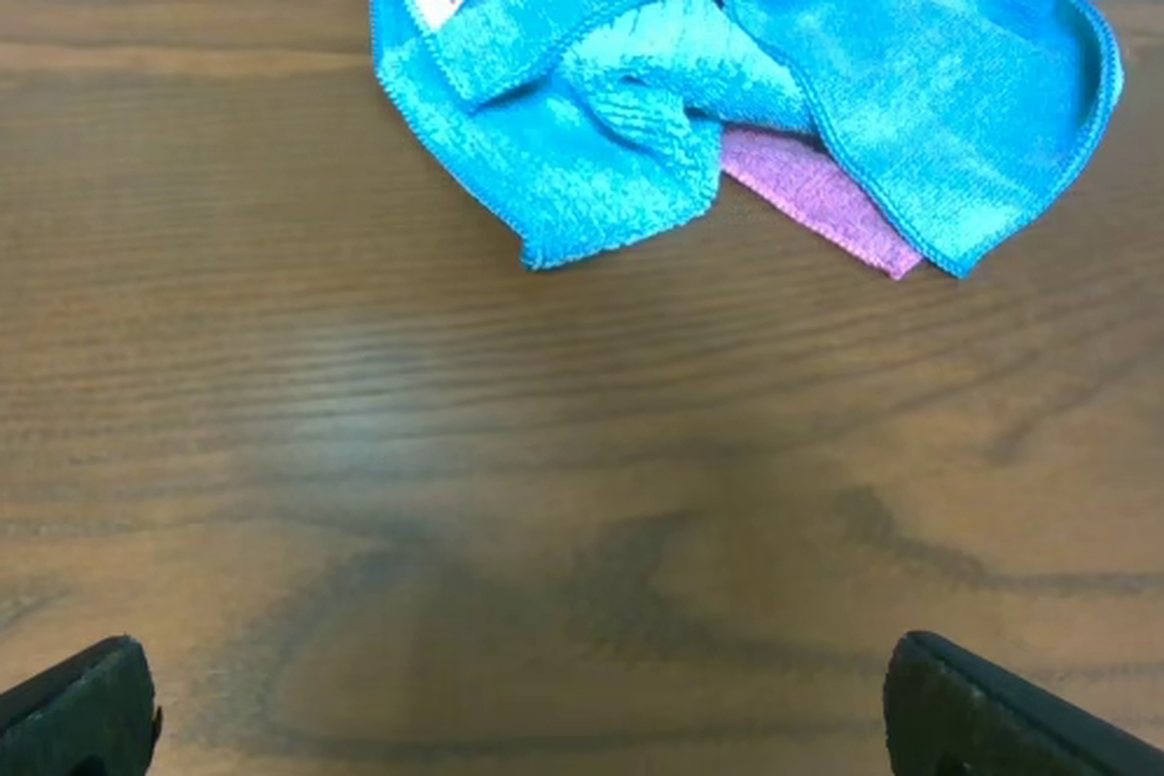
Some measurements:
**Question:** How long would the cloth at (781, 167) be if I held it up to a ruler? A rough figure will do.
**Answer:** 8 centimetres, roughly.

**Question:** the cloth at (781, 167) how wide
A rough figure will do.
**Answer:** Close to 2 centimetres.

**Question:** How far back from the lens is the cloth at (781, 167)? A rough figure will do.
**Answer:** 26 centimetres.

